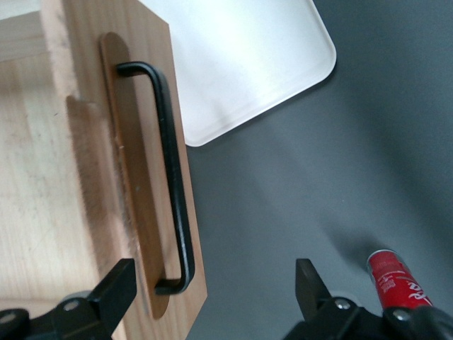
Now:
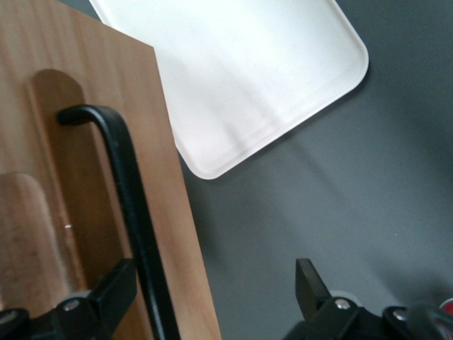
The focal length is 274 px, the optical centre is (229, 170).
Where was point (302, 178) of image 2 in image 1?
[274, 151]
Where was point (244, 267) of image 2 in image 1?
[219, 225]
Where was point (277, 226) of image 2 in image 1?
[250, 190]
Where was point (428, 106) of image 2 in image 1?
[376, 101]
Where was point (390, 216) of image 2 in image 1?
[340, 186]
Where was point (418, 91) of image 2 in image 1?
[370, 87]
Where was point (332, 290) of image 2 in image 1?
[290, 245]
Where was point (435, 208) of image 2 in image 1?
[373, 181]
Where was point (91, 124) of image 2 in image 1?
[134, 80]
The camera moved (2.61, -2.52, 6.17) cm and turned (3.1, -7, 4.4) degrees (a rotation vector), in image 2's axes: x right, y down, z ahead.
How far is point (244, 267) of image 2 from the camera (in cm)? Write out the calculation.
In image 1: (219, 225)
Lens distortion: small
Corrected for the turn = (219, 225) rotated by (-3.1, 7, -4.4) degrees = (258, 240)
Shift in y = 240 - 267 = -27 px
Pixels from centre = 240 - 170 = 70 px
Depth = (focal length × move down - pixels from centre × move ahead) / shift = (274 × (-2.52) - 70 × 6.17) / (-27) = (-690.48 - 431.9) / (-27) = -1122.38 / (-27) = 41.6 cm
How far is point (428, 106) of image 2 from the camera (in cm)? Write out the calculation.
In image 1: (376, 101)
Lens distortion: small
Corrected for the turn = (376, 101) rotated by (-3.1, 7, -4.4) degrees = (414, 99)
Shift in x = 414 - 428 = -14 px
Pixels from centre = 414 - 229 = 185 px
Depth = (focal length × move right - pixels from centre × move ahead) / shift = (274 × 2.61 - 185 × 6.17) / (-14) = (715.14 - 1141.45) / (-14) = -426.31 / (-14) = 30.5 cm
